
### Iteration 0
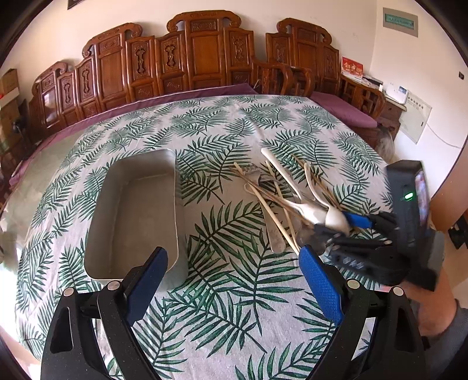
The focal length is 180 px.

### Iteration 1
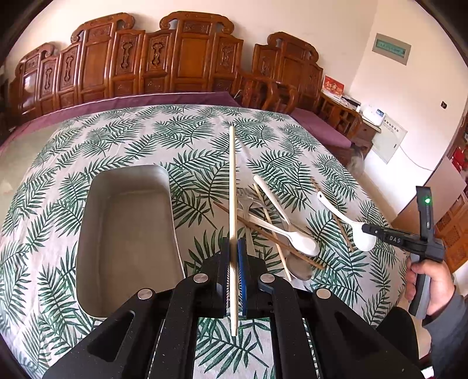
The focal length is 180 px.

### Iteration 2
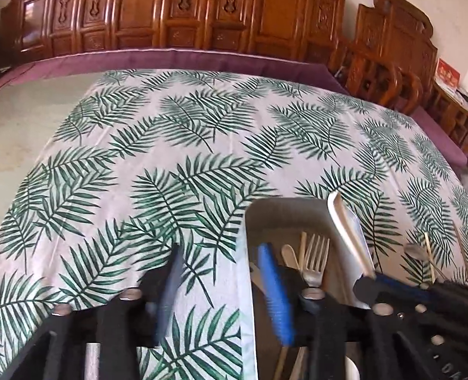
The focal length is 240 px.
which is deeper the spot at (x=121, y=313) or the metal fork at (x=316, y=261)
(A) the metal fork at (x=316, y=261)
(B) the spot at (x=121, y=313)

(A) the metal fork at (x=316, y=261)

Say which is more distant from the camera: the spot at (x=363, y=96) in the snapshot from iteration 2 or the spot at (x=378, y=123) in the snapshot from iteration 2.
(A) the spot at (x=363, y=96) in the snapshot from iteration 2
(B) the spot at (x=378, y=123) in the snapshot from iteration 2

(A) the spot at (x=363, y=96) in the snapshot from iteration 2

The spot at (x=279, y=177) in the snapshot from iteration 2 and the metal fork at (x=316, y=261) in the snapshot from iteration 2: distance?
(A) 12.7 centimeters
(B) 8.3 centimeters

(A) 12.7 centimeters

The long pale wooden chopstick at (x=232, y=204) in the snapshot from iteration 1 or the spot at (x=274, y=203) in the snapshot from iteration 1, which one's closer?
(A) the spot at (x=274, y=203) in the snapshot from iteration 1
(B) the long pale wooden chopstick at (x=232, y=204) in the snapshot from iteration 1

(B) the long pale wooden chopstick at (x=232, y=204) in the snapshot from iteration 1

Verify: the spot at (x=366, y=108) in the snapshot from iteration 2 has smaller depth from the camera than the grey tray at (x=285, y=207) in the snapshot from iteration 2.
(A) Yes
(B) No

(B) No

